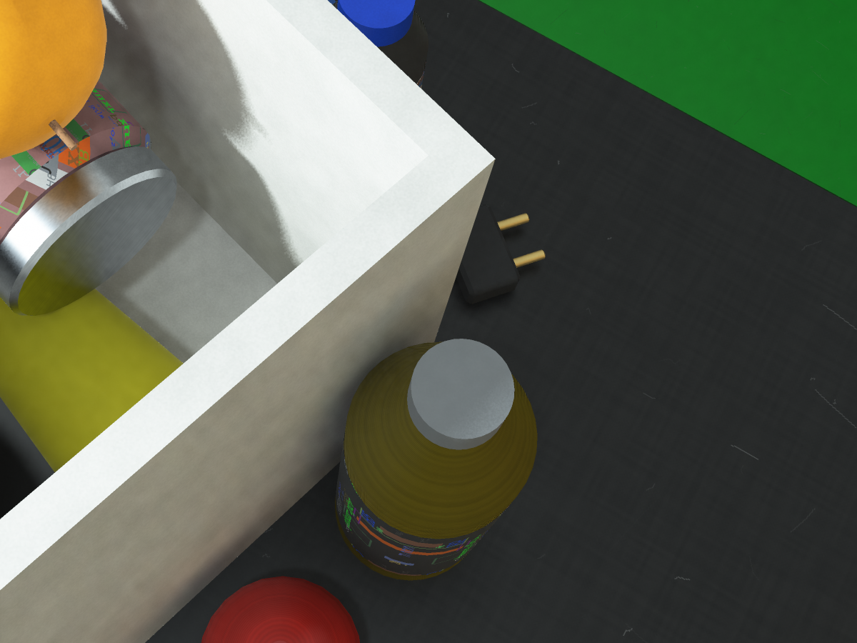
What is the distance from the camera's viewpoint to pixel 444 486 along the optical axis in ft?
1.23

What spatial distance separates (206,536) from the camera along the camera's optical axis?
417 mm

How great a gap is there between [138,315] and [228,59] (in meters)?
0.17

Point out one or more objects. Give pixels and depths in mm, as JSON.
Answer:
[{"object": "plug", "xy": [491, 258], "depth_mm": 541}]

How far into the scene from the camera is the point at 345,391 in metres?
0.41

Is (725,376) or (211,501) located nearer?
(211,501)

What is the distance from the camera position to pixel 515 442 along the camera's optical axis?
38.5 cm

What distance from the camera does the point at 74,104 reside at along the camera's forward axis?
369mm

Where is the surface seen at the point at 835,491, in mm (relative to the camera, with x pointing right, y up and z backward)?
(179, -75, -536)

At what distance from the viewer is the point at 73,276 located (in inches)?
17.27

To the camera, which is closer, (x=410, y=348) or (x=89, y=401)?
(x=410, y=348)

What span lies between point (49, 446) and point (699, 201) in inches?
12.34

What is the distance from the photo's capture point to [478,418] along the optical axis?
349mm

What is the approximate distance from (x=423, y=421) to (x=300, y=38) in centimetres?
11.2

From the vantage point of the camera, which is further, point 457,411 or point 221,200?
point 221,200

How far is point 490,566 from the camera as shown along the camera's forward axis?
510 millimetres

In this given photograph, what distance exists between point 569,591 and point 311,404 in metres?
0.18

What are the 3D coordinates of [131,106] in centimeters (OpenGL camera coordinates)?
(-12.6, 9.1, -52.0)
